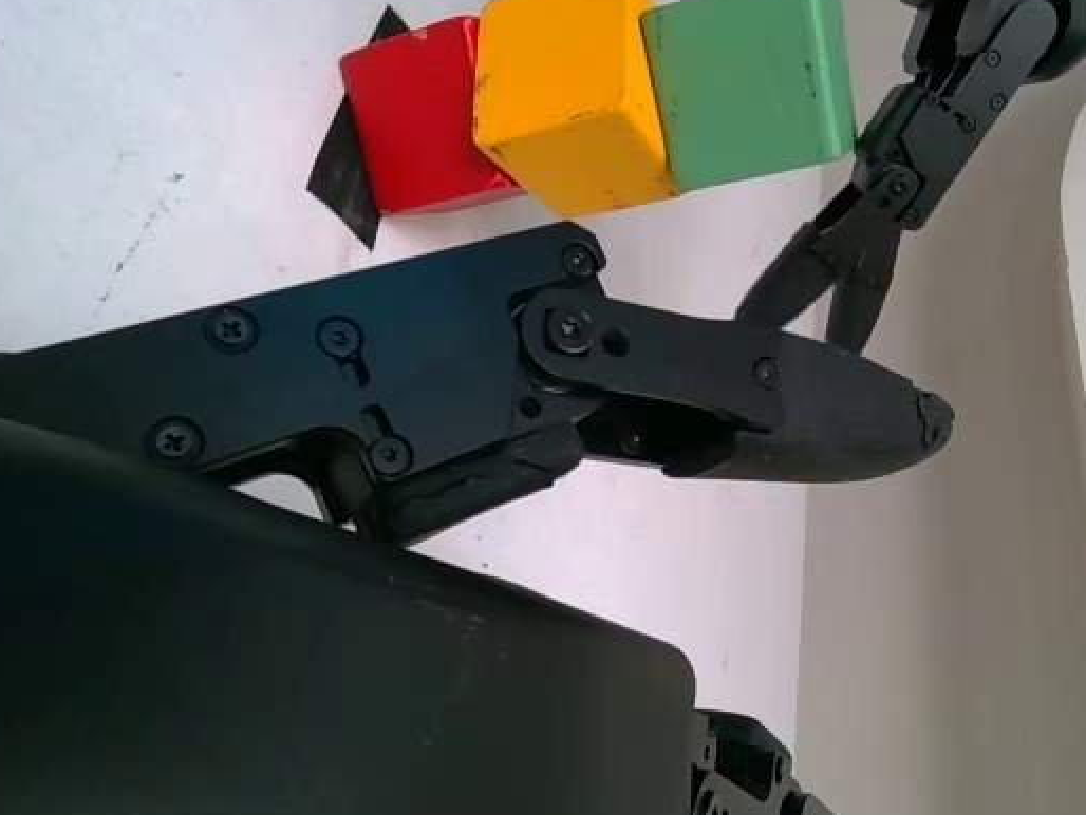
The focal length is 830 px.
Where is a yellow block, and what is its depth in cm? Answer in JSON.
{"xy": [567, 115], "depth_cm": 22.3}
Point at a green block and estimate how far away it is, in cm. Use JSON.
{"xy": [751, 72], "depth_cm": 22.9}
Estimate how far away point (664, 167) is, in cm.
24.4
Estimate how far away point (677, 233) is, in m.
0.531
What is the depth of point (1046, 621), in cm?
72.2
